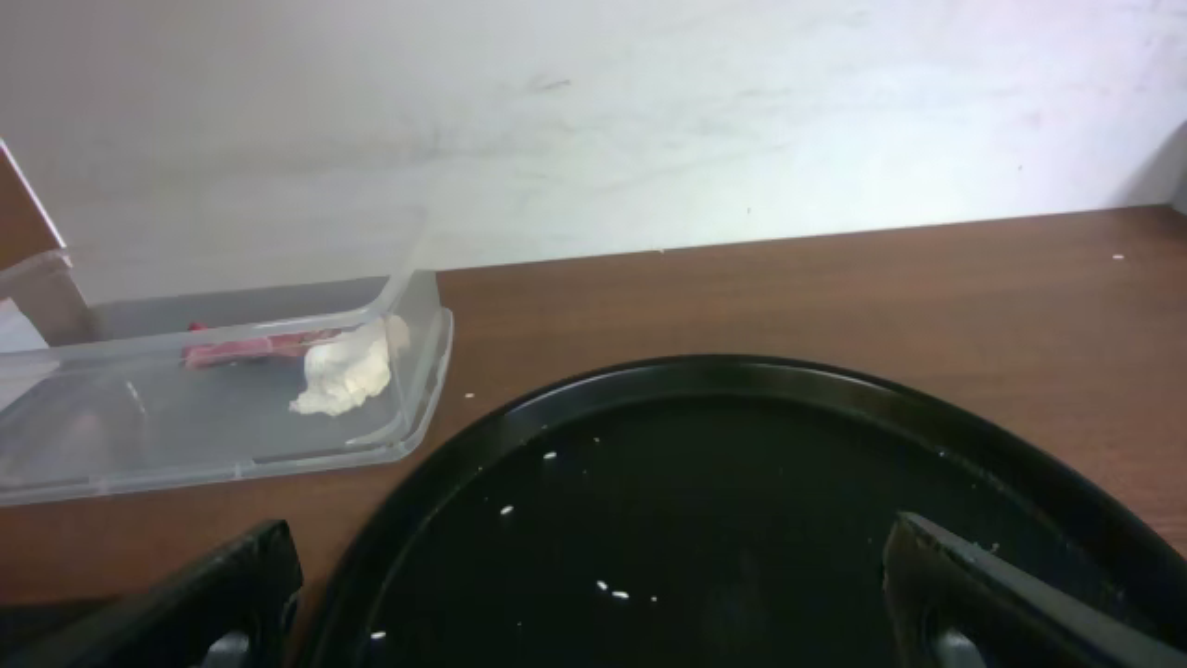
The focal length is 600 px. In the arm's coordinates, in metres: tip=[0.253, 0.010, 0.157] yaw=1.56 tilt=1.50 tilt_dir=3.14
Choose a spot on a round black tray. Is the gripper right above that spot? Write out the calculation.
Round black tray: pixel (644, 520)
Spot straight below the gripper: below the image
Error right in the image ≈ 0.010 m
Error up in the image ≈ 0.155 m
Image right, in the arm's axes = (cos(yaw), sin(yaw)) = (cos(1.56), sin(1.56)) = (0.011, 1.000)
Image up, in the arm's axes = (-sin(yaw), cos(yaw)) = (-1.000, 0.011)
Move = error right · image right + error up · image up = 0.010 · (0.011, 1.000) + 0.155 · (-1.000, 0.011) = (-0.155, 0.012) m
Goal = tip + move = (0.253, 0.010) + (-0.155, 0.012) = (0.098, 0.022) m
Length of the move = √((-0.155)² + 0.012²) = 0.155 m
Lined up (within 0.02 m)? 0.155 ≥ 0.02, so no
